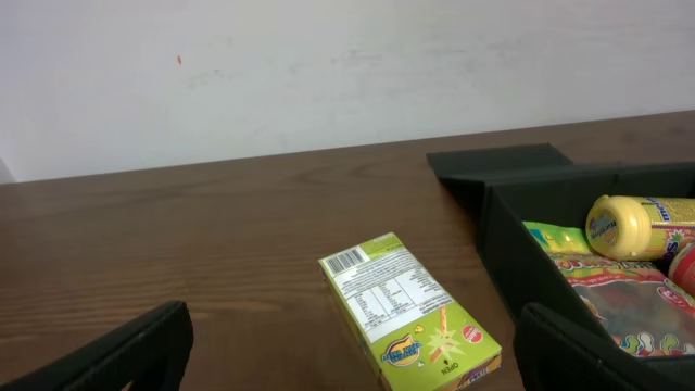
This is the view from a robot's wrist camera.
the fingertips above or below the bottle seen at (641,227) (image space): below
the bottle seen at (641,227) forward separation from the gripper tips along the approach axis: 177 millimeters
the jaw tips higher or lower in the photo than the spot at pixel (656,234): lower
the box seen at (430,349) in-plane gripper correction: 55 millimeters to the right; 128 millimeters down
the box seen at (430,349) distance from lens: 241 millimeters
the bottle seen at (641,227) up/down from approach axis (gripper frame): 78 millimeters down
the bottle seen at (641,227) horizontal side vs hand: right
